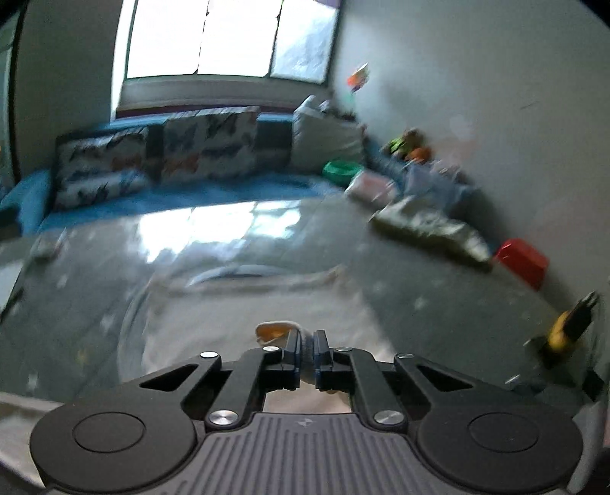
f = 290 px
Is the spot at (x=247, y=36) nearer to the camera than the spot at (x=495, y=128), or the other way round?
spot at (x=495, y=128)
Is the spot at (x=477, y=346) nearer to the camera than the spot at (x=378, y=165), or the other way round?
spot at (x=477, y=346)
Is the spot at (x=492, y=87) nearer to the camera than the spot at (x=339, y=279), or the other way round?
spot at (x=339, y=279)
So how far is the spot at (x=339, y=279) from the spot at (x=366, y=177), in feet? Digits only.
1.4
